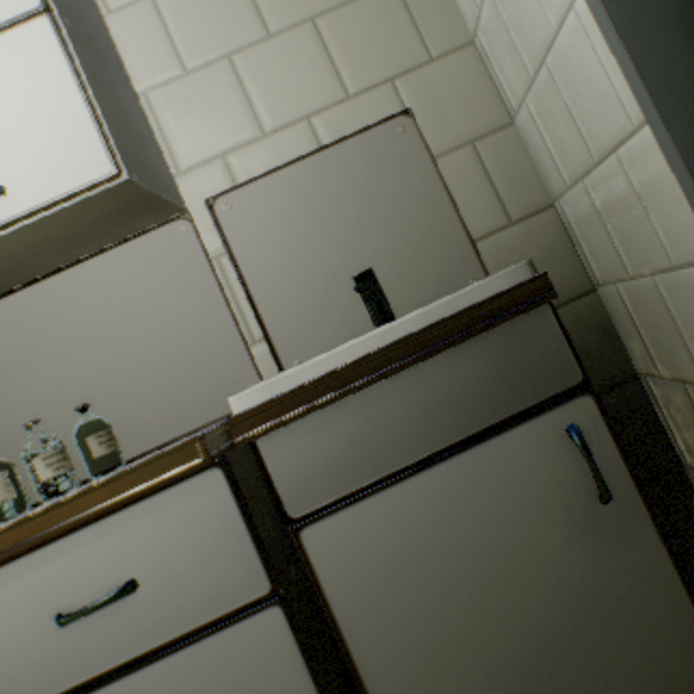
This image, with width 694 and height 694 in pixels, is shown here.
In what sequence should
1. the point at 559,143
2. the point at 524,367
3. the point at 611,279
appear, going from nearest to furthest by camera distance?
the point at 524,367 < the point at 559,143 < the point at 611,279

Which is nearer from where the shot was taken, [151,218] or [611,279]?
[611,279]

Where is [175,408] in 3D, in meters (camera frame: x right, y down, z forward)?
(-0.44, 0.15, 1.88)

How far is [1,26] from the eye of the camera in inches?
57.7

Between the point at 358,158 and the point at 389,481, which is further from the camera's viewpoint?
the point at 358,158

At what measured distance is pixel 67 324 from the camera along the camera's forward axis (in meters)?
1.90

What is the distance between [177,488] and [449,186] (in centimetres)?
102

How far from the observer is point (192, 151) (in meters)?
1.86

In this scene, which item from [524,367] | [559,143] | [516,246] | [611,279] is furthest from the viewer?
[516,246]

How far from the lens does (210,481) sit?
1.29 meters

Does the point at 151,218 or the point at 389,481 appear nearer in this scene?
the point at 389,481

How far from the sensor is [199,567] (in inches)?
51.0

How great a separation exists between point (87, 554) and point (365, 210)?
1.01 meters

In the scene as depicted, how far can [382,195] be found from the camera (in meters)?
1.80

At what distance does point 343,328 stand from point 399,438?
618 mm

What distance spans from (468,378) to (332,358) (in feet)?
0.80

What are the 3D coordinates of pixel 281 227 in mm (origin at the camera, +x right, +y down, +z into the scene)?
(-169, -326, 1832)

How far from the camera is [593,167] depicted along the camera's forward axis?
1.38 meters

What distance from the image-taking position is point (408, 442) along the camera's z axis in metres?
1.25

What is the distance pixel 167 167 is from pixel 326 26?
58 centimetres

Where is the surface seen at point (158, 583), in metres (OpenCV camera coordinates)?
(-0.32, 0.40, 1.30)

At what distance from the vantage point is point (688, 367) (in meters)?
1.40

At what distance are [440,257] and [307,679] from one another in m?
1.00
